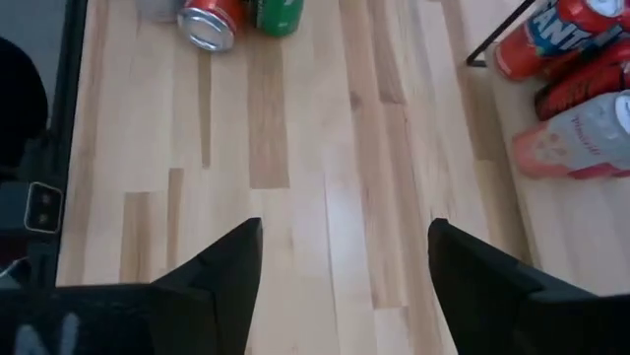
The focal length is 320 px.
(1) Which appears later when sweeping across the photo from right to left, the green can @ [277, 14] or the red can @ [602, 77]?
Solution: The green can.
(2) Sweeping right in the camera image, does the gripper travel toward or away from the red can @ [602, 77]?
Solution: Toward.
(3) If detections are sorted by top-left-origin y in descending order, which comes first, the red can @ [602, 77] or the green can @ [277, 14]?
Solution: The red can.
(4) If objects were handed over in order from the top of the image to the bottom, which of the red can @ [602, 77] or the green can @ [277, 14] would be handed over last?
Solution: The red can.
